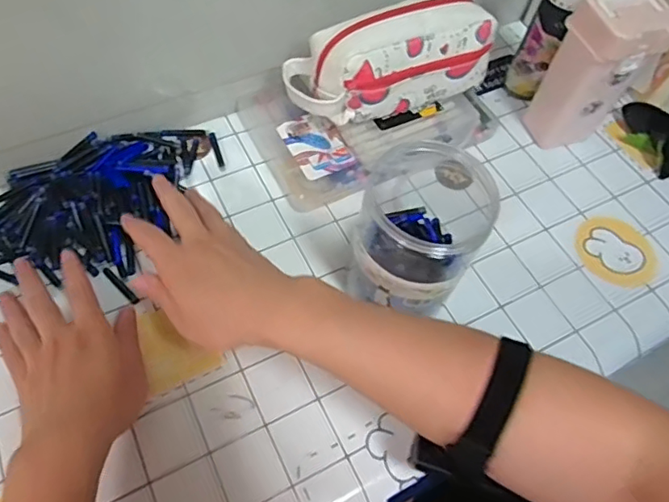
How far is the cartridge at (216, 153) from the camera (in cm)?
61.5
